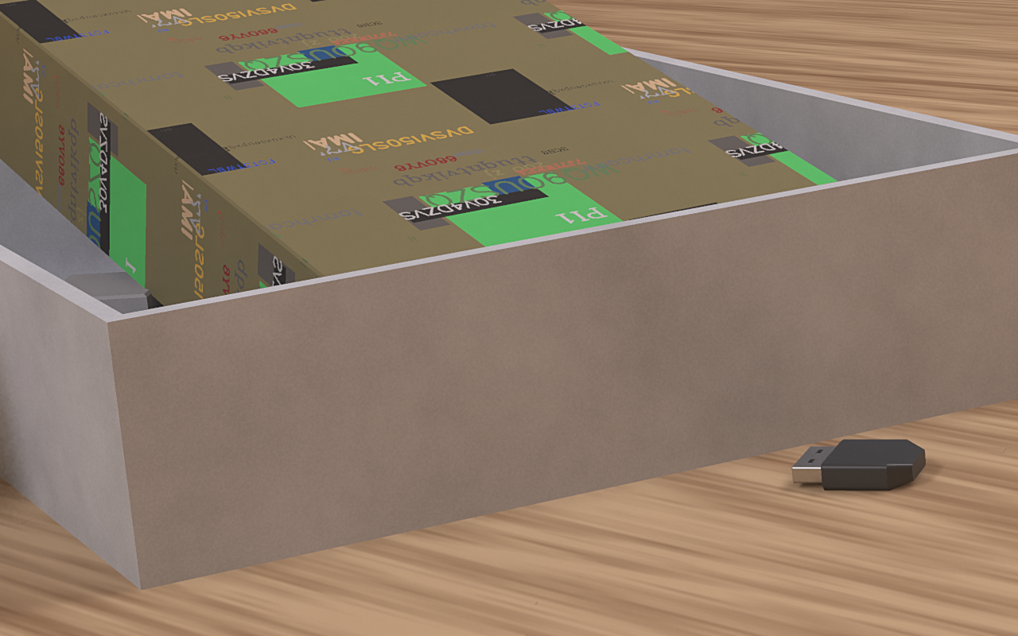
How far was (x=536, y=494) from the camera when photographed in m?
0.94

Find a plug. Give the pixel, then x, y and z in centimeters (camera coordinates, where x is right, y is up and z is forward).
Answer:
(860, 464), at (9.8, -4.1, 91.9)

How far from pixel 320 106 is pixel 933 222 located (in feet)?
0.72

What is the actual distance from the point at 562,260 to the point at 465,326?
34 millimetres

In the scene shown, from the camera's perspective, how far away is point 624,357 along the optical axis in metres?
0.94

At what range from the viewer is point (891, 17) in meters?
1.77

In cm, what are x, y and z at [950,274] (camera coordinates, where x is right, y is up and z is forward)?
(13.1, 1.3, 98.3)

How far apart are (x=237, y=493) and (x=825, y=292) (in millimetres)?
187

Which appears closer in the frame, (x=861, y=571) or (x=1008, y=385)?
(x=861, y=571)

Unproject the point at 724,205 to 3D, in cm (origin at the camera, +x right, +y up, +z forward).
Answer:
(6.2, 3.2, 95.2)

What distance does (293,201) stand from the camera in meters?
1.02

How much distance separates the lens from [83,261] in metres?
1.29

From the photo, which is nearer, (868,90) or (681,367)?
(681,367)

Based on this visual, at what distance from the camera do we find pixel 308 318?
2.960 ft

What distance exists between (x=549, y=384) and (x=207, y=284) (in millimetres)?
152

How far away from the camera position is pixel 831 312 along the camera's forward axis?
969 millimetres

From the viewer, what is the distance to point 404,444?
3.020 feet

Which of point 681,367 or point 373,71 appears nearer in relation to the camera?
point 681,367
